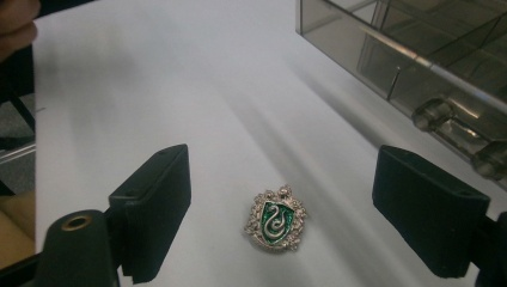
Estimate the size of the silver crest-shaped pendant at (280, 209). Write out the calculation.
Real size ≈ 3.9 cm
Endpoints: (267, 249), (288, 186)
Apparent size = √((288 − 267)² + (249 − 186)²) = 66 px
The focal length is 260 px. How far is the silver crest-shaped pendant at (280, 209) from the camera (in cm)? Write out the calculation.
Distance from the camera = focal length × real size / apparent size = 260 × 3.9 / 66 = 15.4 cm
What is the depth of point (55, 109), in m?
0.241
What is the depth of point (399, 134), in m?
0.198
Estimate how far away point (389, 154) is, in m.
0.079
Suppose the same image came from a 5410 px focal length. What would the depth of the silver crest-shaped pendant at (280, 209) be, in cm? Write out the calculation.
Distance from the camera = focal length × real size / apparent size = 5410 × 3.9 / 66 = 319.7 cm
